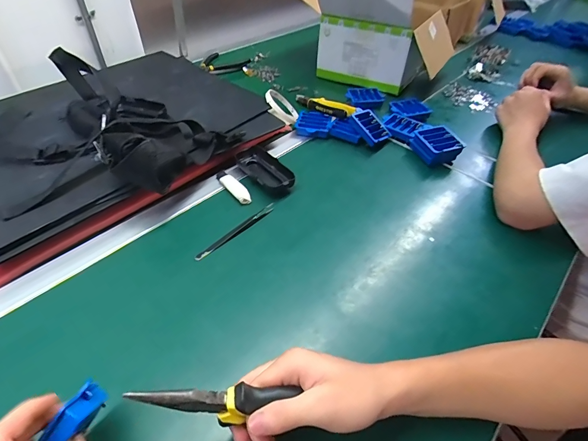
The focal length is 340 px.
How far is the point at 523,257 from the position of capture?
1.494ft

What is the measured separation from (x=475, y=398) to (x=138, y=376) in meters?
0.315

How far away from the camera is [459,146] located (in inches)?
21.49

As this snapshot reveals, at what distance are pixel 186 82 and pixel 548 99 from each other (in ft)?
2.180

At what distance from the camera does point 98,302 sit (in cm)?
41.4

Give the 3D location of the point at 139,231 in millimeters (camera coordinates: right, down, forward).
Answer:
(-222, 15, 488)

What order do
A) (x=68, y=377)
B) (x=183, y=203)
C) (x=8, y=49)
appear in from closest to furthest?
(x=68, y=377) → (x=183, y=203) → (x=8, y=49)

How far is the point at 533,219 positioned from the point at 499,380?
25.6cm

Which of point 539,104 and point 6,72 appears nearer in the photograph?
point 539,104

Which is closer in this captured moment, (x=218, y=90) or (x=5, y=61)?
(x=218, y=90)

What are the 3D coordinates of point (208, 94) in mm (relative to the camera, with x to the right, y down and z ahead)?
(-166, -246, 663)

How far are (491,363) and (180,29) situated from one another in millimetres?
921

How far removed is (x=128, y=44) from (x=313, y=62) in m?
0.597

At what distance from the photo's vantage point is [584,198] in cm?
39.1

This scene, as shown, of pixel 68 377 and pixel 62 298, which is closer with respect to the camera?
pixel 68 377

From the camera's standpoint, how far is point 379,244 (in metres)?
0.466

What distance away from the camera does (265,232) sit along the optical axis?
19.07 inches

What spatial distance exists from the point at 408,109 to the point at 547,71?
0.745 ft

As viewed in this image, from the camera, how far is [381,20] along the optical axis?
2.209 ft

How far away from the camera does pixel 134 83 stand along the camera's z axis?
68.4cm

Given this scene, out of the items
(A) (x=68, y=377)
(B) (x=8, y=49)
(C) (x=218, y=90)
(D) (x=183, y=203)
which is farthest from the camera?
(B) (x=8, y=49)

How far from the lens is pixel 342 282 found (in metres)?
0.426

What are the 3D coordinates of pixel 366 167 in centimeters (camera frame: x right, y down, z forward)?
(12.2, -8.9, 57.0)
